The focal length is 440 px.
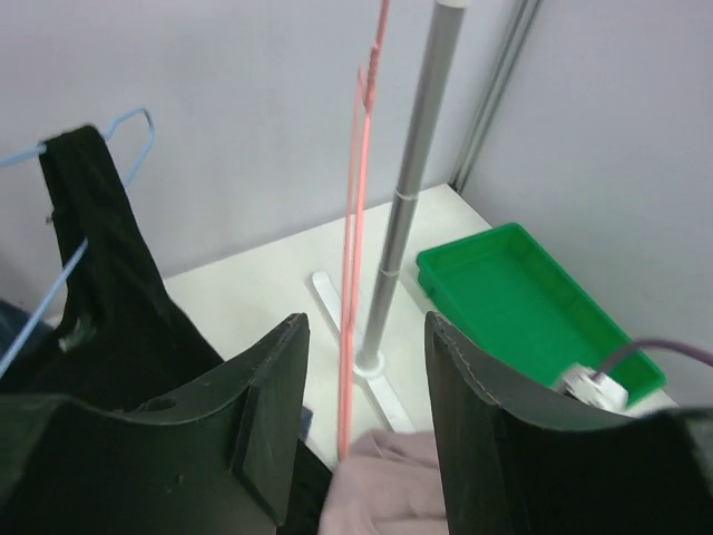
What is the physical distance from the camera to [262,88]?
1.942 feet

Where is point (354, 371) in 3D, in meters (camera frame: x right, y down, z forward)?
(-0.011, 0.153, 0.646)

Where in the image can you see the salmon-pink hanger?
(354, 256)

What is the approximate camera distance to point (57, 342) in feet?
0.945

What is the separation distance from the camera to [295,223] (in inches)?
32.63

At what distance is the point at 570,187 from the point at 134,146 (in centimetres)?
72.0

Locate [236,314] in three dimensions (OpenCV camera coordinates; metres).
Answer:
(-0.202, 0.075, 0.701)

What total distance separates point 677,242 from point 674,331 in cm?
15.9

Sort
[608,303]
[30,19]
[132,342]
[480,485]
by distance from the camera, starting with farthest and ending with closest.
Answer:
[608,303] > [30,19] > [132,342] > [480,485]

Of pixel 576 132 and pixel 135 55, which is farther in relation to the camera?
pixel 576 132

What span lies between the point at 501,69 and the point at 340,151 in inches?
13.75

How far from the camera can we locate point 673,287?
2.307ft

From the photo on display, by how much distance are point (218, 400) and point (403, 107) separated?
2.507 ft

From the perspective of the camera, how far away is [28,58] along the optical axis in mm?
426

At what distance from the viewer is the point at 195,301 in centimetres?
70.6

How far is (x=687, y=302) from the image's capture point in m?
0.691

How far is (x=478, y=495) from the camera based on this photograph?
0.078 metres

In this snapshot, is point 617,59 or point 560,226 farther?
point 560,226
